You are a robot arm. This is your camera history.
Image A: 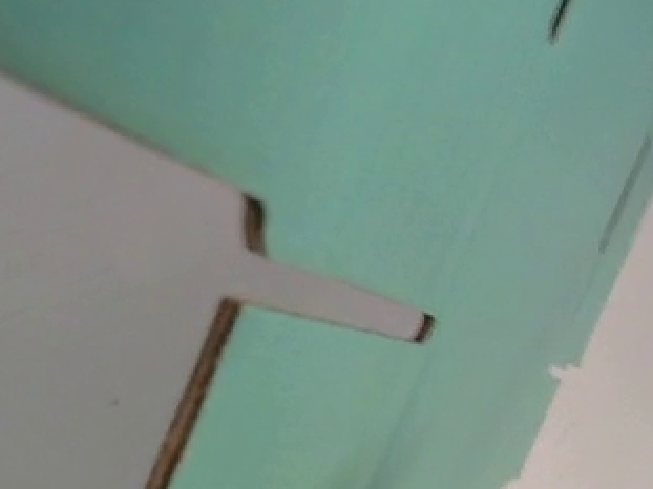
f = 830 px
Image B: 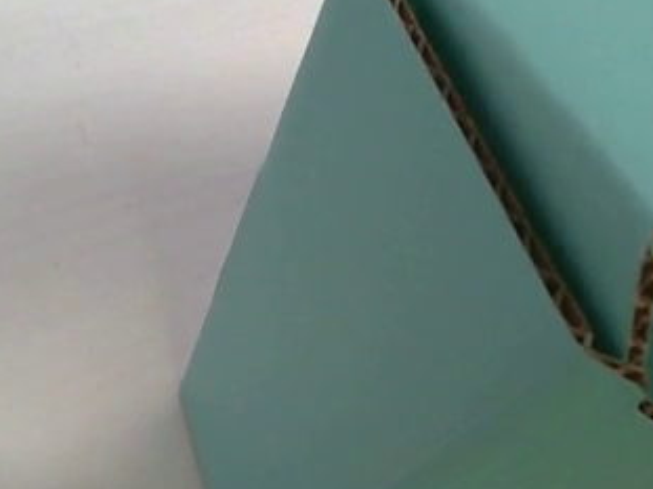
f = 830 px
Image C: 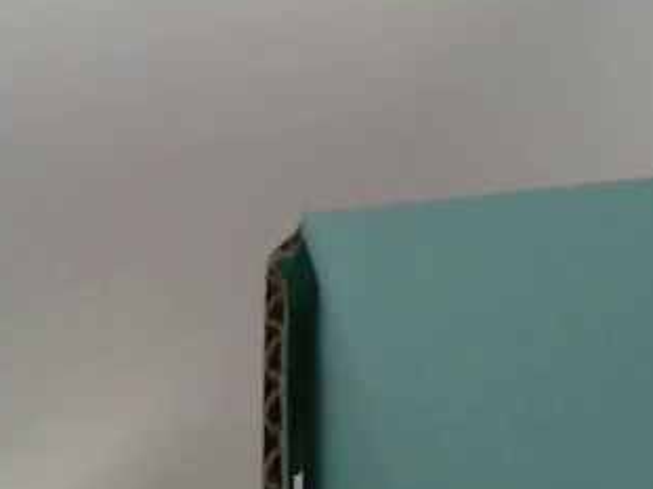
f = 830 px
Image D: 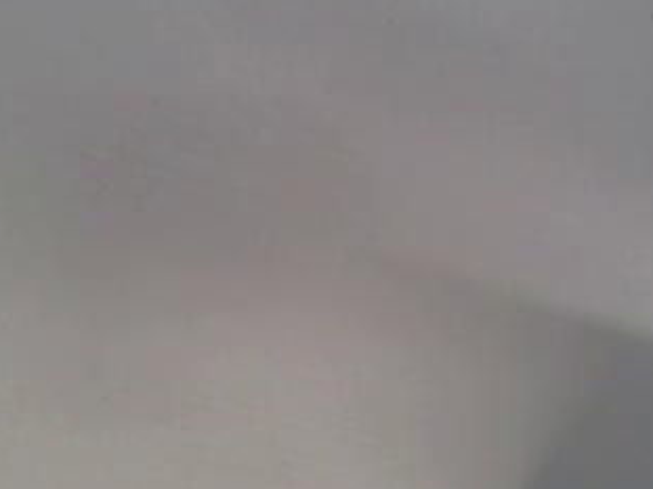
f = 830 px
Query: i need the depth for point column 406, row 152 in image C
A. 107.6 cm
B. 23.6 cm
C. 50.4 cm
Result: B
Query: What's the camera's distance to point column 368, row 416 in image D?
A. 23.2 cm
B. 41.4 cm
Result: A
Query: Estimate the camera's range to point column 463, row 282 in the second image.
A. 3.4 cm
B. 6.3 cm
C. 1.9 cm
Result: B
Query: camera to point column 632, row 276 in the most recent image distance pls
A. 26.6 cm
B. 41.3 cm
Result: A
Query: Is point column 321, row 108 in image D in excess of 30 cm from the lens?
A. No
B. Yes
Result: A
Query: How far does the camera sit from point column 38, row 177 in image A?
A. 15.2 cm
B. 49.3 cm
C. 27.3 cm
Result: C
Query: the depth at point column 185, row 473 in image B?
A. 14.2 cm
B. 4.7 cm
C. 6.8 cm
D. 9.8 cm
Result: A
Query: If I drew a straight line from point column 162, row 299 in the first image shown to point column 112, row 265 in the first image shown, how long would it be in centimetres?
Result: 2.0 cm.
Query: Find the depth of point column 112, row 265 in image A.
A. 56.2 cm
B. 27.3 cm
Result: B
